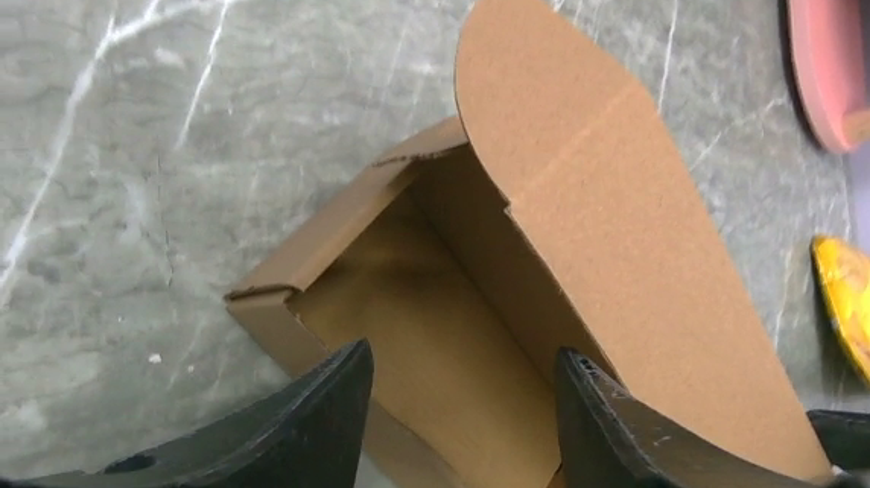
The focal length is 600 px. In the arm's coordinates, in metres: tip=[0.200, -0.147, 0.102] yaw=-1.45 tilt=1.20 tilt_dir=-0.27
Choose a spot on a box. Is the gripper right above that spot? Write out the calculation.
Box: at (536, 224)
Spot straight below the gripper: (290, 361)
Error right in the image ≈ -0.011 m (measured parallel to the ground, though from here the point appears right of the landing spot)
Error up in the image ≈ 0.025 m
Image right, in the arm's axes = (cos(yaw), sin(yaw)) = (cos(-1.45), sin(-1.45)) = (0.121, -0.993)
Image up, in the arm's axes = (-sin(yaw), cos(yaw)) = (0.993, 0.121)
Move = error right × image right + error up × image up = -0.011 × (0.121, -0.993) + 0.025 × (0.993, 0.121) = (0.023, 0.014) m
Target = tip + move = (0.200, -0.147) + (0.023, 0.014) = (0.223, -0.133) m
Distance to move = √(0.023² + 0.014²) = 0.027 m
Lined up (within 0.02 m)? 0.027 ≥ 0.02, so no
